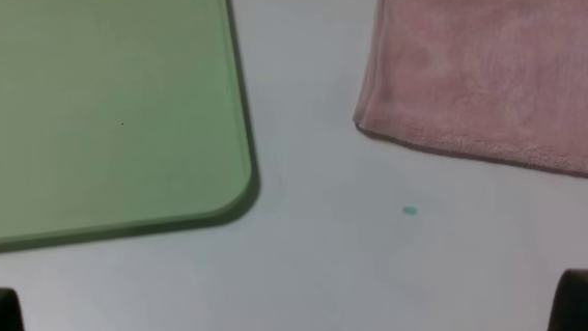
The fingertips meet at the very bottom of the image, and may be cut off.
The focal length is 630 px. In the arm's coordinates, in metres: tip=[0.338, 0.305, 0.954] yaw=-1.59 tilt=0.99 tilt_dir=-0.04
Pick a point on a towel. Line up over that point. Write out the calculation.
Towel: pixel (478, 70)
Where the gripper would land: below the image
Offset right in the image ≈ 0.160 m
Offset up in the image ≈ 0.268 m
Image right, in the arm's axes = (cos(yaw), sin(yaw)) = (cos(-1.59), sin(-1.59)) = (-0.019, -1.000)
Image up, in the arm's axes = (-sin(yaw), cos(yaw)) = (1.000, -0.019)
Move = offset right · image right + offset up · image up = 0.160 · (-0.019, -1.000) + 0.268 · (1.000, -0.019) = (0.265, -0.165) m
Goal = tip + move = (0.338, 0.305) + (0.265, -0.165) = (0.603, 0.140) m
Distance to move = √(0.265² + (-0.165)²) = 0.312 m
Lined up already (within 0.02 m)? 0.312 ≥ 0.02, so no
